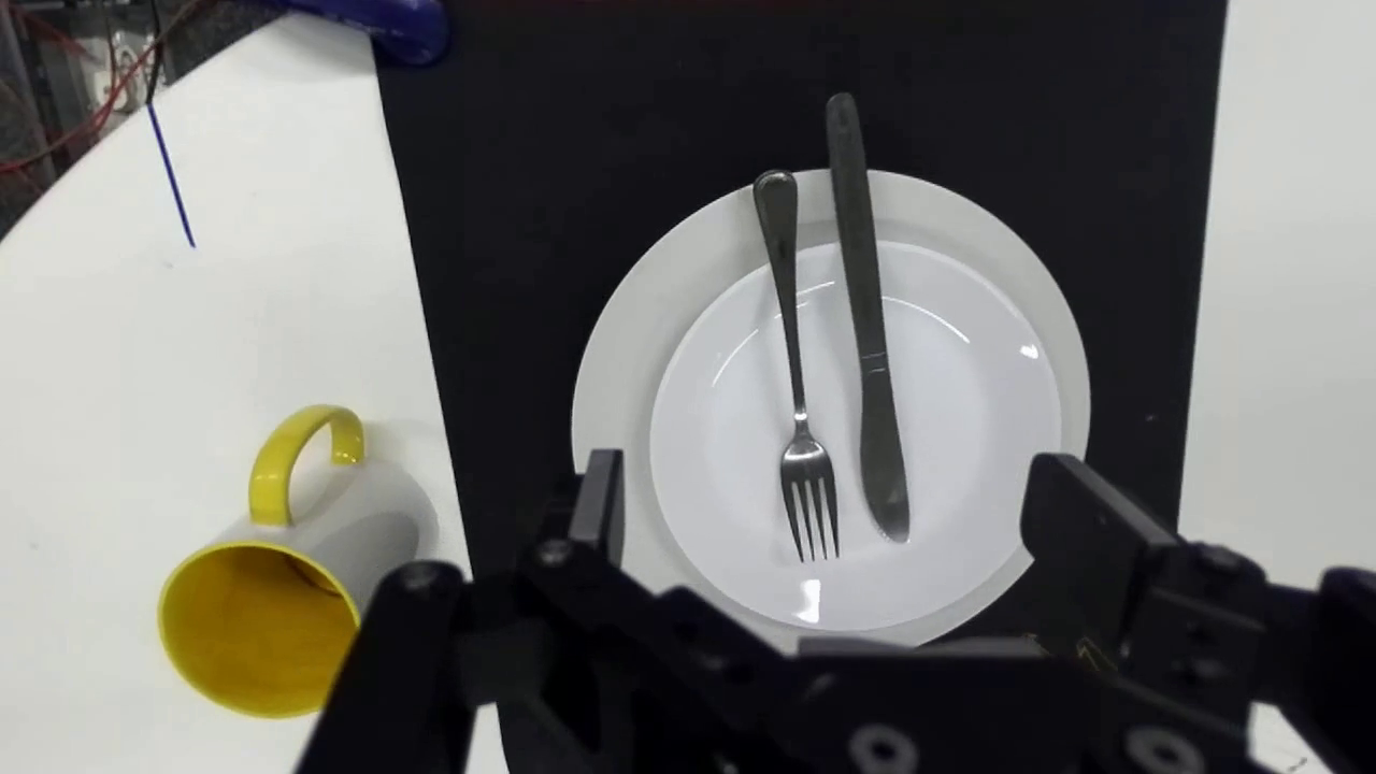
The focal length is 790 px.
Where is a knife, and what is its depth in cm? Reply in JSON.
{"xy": [882, 453], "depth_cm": 36.6}
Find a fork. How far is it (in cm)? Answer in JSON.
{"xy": [804, 469], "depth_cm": 37.6}
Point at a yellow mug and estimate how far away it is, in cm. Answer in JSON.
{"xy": [270, 592], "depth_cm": 37.4}
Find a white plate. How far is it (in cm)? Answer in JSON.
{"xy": [710, 251], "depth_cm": 34.5}
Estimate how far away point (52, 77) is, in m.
1.153
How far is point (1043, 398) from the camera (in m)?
0.356
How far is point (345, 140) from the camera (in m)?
0.354
